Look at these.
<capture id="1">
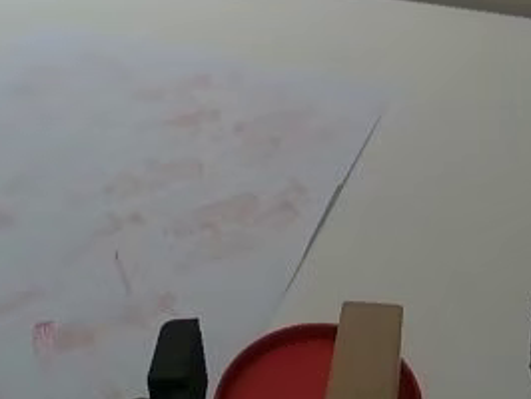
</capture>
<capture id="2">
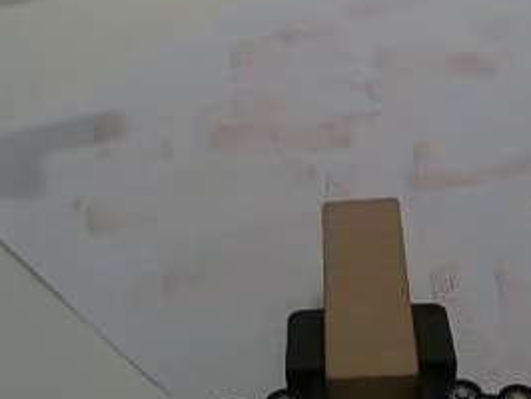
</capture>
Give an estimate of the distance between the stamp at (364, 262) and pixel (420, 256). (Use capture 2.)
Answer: 46 millimeters
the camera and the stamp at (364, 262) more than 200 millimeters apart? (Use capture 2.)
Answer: No
